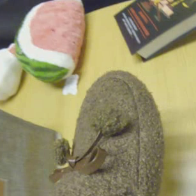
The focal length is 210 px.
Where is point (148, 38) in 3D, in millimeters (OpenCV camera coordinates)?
(85, -127, 354)

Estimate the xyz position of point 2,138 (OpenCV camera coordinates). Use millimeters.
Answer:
(-146, 59, 280)

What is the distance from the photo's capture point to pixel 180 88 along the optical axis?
0.32m

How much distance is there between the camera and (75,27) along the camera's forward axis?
1.509ft

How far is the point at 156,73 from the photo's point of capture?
36.3cm

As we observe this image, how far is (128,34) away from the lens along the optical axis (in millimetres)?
403

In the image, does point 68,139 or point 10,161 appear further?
point 68,139

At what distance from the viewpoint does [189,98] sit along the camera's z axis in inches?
12.04

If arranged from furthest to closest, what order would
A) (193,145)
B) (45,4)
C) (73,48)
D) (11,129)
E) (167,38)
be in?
1. (45,4)
2. (73,48)
3. (167,38)
4. (11,129)
5. (193,145)

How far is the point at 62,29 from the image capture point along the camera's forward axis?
16.98 inches

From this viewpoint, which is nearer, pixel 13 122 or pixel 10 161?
pixel 10 161

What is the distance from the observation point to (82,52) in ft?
1.65

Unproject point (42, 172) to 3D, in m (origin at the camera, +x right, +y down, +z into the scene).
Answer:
(-0.103, 0.140, 0.327)

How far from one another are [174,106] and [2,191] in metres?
0.30

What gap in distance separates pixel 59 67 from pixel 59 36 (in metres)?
0.09

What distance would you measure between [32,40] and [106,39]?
0.18 m

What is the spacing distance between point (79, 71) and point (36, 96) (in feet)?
0.42

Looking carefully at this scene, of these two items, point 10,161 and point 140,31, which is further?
point 140,31

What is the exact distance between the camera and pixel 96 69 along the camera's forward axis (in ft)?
1.45

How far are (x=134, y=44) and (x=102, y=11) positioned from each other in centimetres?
28.3

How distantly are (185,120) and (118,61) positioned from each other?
209mm

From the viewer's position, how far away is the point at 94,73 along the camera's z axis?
43.7cm

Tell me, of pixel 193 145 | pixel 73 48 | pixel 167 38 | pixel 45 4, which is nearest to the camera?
pixel 193 145
